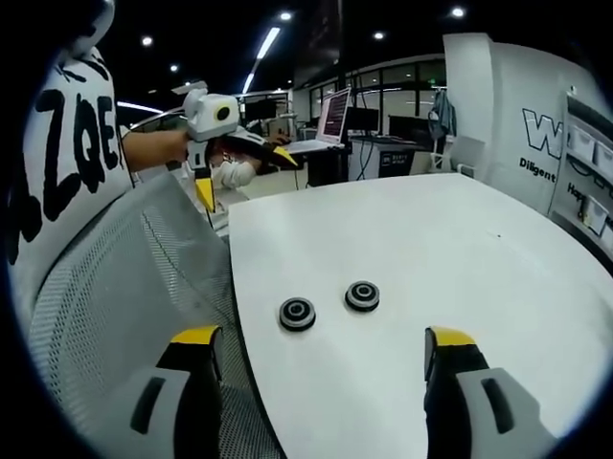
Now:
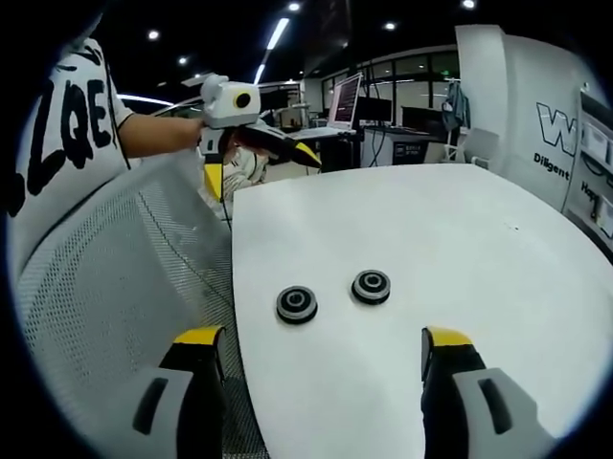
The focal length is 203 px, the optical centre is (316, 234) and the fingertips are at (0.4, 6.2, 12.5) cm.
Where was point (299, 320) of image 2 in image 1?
[299, 327]
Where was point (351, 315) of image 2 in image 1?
[346, 322]
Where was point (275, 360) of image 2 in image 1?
[281, 365]
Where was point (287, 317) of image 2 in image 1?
[289, 326]
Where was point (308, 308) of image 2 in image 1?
[308, 317]
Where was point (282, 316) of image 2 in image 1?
[284, 325]
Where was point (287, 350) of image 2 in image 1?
[291, 355]
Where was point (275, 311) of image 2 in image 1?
[278, 320]
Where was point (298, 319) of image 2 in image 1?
[299, 327]
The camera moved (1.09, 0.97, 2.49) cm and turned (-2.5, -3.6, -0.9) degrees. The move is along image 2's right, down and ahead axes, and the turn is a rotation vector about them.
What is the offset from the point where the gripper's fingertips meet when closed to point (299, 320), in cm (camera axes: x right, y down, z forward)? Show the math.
In image 1: (299, 327)
Lens distortion: small
Without the rotation = (299, 327) rotated by (2.5, 3.6, 0.9) degrees = (311, 316)
Shift in x = 311 − 299 = 12 px
Pixels from centre = 311 − 316 = -5 px
Depth = (focal length × move right − pixels from centre × move ahead) ÷ shift = (203 × 1.09 − (-5) × 2.49) ÷ 12 = (221.27 − (-12.45)) ÷ 12 = 233.72 ÷ 12 = 19.5 cm
Right of the camera ≈ -1.8 cm
Down from the camera ≈ 8.8 cm
Offset = (right, down, depth) − fingertips = (-1.8, 8.8, 19.5) − (0.4, 6.2, 12.5) = (-2.2, 2.6, 7.0) cm
Would the fingertips close on that exact spot? no
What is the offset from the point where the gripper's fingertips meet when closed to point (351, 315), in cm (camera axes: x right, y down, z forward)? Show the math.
In image 1: (346, 322)
Lens distortion: small
Without the rotation = (346, 322) rotated by (2.5, 3.6, 0.9) degrees = (357, 313)
Shift in x = 357 − 351 = 6 px, too small to triangulate
Depth by eye ≈ 20.2 cm
Right of the camera ≈ 3.8 cm
Down from the camera ≈ 8.6 cm
Offset = (right, down, depth) − fingertips = (3.8, 8.6, 20.2) − (0.4, 6.2, 12.5) = (3.4, 2.4, 7.7) cm
Would the fingertips close on that exact spot? no
